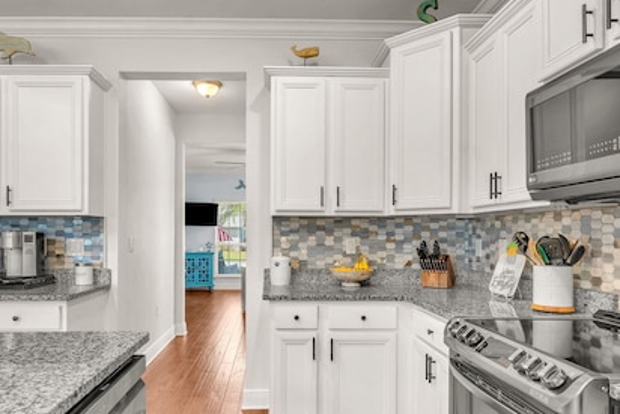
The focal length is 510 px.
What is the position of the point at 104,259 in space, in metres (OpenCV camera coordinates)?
(-1.45, 0.37, 3.50)

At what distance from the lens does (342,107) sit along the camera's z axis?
324 centimetres

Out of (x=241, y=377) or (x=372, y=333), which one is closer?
(x=372, y=333)

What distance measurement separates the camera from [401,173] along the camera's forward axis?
3.12 metres

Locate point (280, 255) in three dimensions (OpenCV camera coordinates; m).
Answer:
(-0.21, 0.33, 3.49)

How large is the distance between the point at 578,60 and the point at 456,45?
1.18 metres

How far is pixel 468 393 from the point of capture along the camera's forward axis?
178cm

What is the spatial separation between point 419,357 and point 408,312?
0.83 feet

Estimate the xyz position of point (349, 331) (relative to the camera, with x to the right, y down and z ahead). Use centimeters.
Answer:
(22, 70, 284)

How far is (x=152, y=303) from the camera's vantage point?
186 inches

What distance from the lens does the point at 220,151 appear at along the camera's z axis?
7815mm

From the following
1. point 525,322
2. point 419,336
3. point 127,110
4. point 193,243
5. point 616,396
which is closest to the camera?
point 616,396

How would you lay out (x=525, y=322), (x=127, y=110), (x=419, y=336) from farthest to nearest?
(x=127, y=110)
(x=419, y=336)
(x=525, y=322)

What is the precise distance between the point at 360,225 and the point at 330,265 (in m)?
0.35

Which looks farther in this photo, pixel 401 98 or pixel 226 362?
pixel 226 362

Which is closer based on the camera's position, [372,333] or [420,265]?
[372,333]

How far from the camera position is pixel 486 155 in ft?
8.77

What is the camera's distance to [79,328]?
9.94ft

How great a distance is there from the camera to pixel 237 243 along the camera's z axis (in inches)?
474

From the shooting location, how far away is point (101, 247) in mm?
3498

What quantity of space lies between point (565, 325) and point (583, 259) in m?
0.54

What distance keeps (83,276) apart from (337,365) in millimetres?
1791

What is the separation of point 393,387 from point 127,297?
82.0 inches
